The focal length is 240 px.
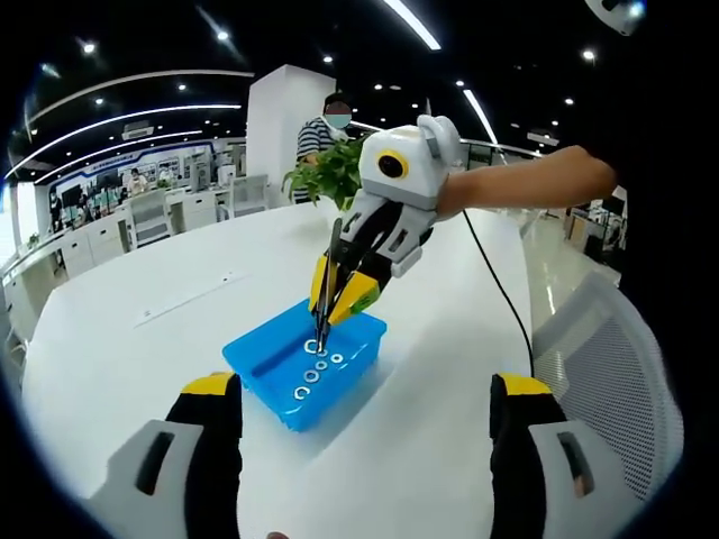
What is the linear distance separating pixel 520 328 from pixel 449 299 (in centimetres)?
15.5

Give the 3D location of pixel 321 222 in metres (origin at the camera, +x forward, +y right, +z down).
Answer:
(0.921, -0.168, -0.188)

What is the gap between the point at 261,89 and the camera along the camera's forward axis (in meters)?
2.612

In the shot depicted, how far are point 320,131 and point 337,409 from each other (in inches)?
64.85

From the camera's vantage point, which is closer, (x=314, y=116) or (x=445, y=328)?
(x=445, y=328)

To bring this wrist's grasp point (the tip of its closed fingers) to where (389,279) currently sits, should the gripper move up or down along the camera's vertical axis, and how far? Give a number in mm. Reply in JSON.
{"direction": "up", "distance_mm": 51}

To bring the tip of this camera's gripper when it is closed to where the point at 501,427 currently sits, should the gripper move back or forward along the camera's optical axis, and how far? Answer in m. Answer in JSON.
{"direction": "back", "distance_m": 0.051}

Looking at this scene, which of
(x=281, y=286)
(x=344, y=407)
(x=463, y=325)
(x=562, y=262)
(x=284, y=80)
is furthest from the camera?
(x=562, y=262)

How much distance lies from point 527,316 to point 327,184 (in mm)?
633

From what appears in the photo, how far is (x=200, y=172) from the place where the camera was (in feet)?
7.980

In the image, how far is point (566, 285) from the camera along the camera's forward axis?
2224mm

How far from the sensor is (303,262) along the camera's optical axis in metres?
0.575

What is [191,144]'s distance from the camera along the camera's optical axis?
391.3 centimetres

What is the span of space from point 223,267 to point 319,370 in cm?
40.7

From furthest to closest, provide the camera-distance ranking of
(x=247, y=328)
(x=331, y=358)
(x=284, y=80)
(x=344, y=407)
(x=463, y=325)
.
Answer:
1. (x=284, y=80)
2. (x=463, y=325)
3. (x=247, y=328)
4. (x=331, y=358)
5. (x=344, y=407)

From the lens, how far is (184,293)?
397mm

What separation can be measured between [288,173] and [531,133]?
591.9cm

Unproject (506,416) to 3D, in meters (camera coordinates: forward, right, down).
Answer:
(0.066, 0.054, 0.056)

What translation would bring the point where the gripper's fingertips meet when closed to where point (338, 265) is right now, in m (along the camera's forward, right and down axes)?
(0.085, -0.025, -0.062)

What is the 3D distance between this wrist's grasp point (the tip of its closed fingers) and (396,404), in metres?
0.154

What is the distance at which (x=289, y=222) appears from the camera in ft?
3.029

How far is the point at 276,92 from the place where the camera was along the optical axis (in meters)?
2.496

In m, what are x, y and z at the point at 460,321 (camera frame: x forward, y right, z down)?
(0.379, 0.165, 0.089)

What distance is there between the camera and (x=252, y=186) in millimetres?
2394

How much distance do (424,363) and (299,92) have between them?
369.4 centimetres

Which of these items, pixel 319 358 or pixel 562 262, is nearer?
pixel 319 358

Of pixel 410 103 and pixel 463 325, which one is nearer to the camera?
pixel 463 325
